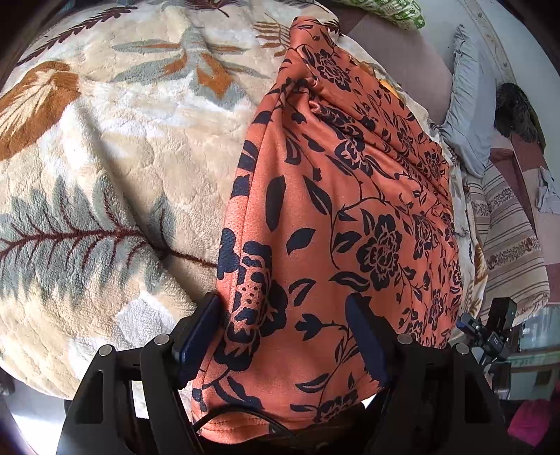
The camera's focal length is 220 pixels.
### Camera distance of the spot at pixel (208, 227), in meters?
0.123 meters

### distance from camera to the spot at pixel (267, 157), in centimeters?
12.6 centimeters

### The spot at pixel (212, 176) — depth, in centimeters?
12.8 centimeters

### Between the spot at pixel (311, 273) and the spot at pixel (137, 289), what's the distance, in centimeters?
9.9 centimeters

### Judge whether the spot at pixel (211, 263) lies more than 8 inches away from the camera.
no

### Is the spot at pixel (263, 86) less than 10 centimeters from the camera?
no

